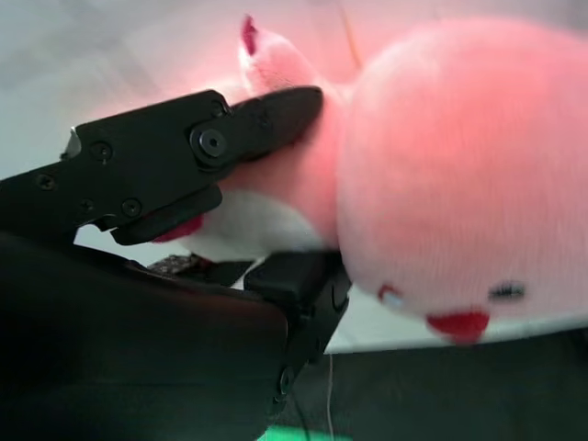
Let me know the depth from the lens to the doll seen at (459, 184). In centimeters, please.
about 9.0 centimeters
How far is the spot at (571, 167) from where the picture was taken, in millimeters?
about 83 millimeters
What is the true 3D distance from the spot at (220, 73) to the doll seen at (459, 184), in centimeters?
about 11.3 centimeters
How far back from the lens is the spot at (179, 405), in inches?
about 2.6 inches
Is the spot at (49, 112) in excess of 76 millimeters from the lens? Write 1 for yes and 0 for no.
1
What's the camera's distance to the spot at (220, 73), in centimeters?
about 15.7 centimeters
